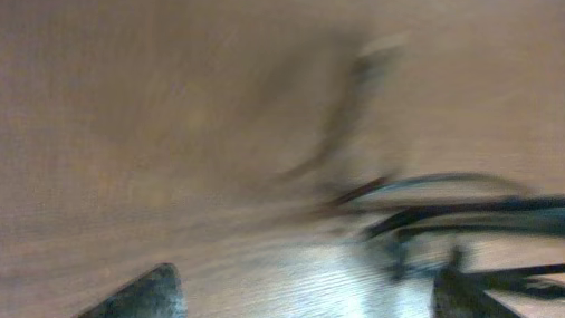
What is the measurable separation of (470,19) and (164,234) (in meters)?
0.327

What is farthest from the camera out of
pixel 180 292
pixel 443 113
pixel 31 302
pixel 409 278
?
pixel 443 113

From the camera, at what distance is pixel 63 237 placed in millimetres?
186

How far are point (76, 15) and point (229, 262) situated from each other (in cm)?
15.7

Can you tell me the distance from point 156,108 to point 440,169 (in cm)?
23.2

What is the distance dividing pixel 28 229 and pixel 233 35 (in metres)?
0.149

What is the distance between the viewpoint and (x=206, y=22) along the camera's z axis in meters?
0.221

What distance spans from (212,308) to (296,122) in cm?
12.7

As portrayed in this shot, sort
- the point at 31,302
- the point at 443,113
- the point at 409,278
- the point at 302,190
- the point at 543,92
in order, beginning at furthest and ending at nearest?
the point at 543,92, the point at 443,113, the point at 409,278, the point at 302,190, the point at 31,302

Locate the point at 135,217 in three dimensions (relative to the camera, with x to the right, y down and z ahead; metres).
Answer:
(-0.078, 0.031, 0.200)

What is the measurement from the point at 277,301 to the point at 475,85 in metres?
0.266

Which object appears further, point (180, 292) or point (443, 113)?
point (443, 113)

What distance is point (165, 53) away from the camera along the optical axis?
21.0cm

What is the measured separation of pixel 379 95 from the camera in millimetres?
278

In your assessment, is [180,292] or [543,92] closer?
[180,292]

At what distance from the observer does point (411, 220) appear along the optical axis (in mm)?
289

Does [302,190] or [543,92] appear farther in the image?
[543,92]

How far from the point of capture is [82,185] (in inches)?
7.48

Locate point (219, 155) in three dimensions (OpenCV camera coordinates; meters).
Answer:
(-0.037, -0.002, 0.221)

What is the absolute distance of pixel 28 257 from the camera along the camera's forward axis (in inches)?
7.07

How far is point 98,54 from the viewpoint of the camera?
19.6cm

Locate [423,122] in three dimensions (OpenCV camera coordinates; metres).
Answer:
(0.120, -0.031, 0.299)

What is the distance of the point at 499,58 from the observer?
0.351 metres
